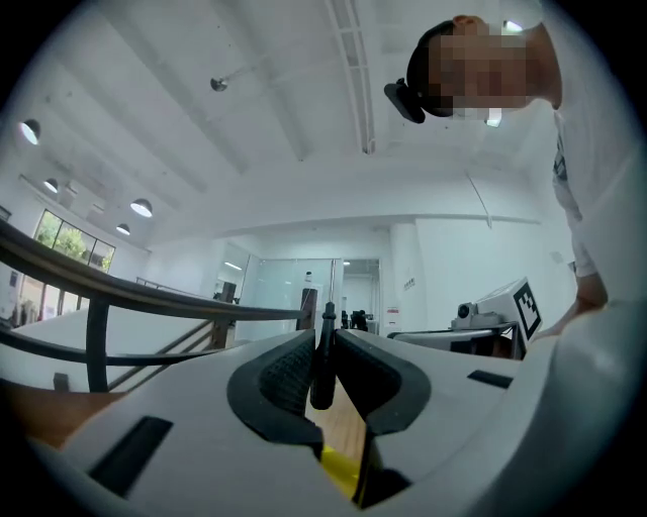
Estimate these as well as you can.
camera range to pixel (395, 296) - 336.6 cm
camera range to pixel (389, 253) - 403.5 cm
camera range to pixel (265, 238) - 500.3 cm
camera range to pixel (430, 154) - 220.0 cm
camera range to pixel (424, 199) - 194.5 cm
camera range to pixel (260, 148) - 272.8 cm
